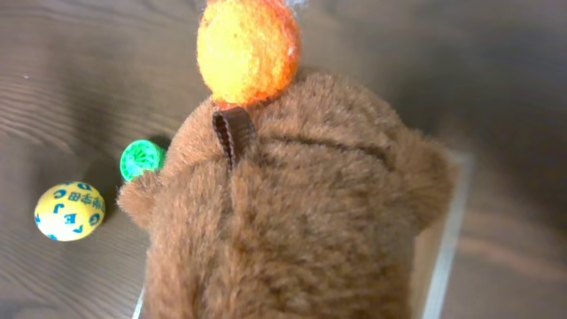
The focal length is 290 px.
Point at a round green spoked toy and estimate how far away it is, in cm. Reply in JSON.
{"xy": [143, 159], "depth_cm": 33.0}
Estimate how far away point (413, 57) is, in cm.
30.1
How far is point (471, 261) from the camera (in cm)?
25.2
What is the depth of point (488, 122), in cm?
27.1
